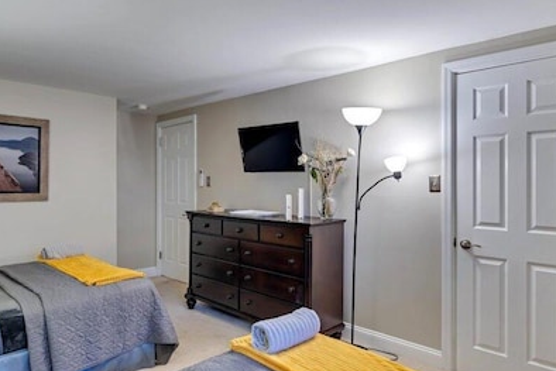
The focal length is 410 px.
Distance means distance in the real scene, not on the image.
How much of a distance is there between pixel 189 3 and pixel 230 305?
266 centimetres

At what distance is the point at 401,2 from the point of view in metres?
2.13

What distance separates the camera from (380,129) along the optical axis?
3270mm

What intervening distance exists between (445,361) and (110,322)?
2307 millimetres

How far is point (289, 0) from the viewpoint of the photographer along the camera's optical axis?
2.09 m

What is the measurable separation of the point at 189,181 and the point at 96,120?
1316mm

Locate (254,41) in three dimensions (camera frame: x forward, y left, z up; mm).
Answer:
(2693, 156, 953)

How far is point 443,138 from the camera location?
2.91m

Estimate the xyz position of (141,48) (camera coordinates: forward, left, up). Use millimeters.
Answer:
(2850, 961, 966)

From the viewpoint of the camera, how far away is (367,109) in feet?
9.89

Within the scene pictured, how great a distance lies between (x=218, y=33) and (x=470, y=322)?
100 inches

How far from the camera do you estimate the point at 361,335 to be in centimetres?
339

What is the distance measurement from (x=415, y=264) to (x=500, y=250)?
1.92 ft

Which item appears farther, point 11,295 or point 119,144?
point 119,144

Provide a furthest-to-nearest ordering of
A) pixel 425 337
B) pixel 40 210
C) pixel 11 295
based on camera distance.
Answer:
pixel 40 210 > pixel 425 337 > pixel 11 295

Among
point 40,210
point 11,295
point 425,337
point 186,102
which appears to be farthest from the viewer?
point 186,102

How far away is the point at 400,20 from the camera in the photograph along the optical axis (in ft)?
7.76

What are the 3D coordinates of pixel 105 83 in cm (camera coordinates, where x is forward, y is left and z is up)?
(389, 167, 98)

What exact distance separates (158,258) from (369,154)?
3.55 m

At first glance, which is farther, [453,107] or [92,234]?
[92,234]

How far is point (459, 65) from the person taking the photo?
2834 millimetres

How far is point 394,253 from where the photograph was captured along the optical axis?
10.5 ft

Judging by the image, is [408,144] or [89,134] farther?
[89,134]
